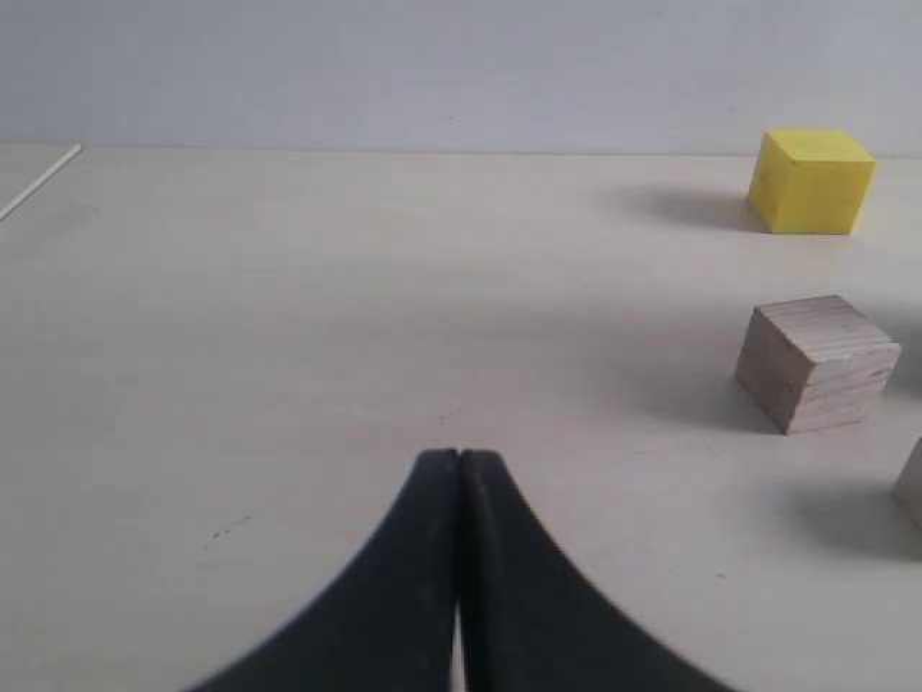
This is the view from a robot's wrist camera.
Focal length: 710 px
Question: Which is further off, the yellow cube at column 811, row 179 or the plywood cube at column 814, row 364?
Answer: Looks like the yellow cube.

